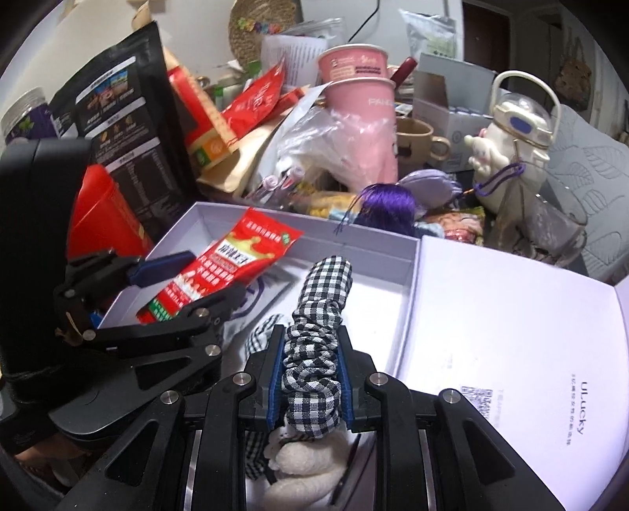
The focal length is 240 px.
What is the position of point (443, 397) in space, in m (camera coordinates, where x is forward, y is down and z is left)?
(0.063, 0.043, -0.044)

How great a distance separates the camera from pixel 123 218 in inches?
6.86

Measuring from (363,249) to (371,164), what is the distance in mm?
83

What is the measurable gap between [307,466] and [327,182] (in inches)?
8.04

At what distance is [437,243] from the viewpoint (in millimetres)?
153

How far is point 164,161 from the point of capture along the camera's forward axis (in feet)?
0.673

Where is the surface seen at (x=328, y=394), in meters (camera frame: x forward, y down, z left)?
(0.080, 0.047, -0.007)

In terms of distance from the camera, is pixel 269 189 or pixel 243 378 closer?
pixel 243 378

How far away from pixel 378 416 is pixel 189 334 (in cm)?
8.9

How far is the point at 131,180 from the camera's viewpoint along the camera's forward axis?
0.197 metres

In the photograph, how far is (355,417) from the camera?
0.204 feet

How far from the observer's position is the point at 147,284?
0.141 meters

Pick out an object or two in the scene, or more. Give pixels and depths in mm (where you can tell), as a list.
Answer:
- black-and-white checked scrunchie (318,326): 106 mm
- purple tassel (389,204): 169 mm
- white toy kettle (511,129)
- black bag (114,110)
- packet (232,263): 169 mm

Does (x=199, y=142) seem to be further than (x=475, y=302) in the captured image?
Yes

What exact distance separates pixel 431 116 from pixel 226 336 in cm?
37.9

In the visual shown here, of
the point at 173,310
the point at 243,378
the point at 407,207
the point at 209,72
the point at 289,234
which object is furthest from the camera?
the point at 209,72

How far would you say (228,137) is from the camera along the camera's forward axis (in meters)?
0.210

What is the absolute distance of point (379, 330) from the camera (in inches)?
7.02
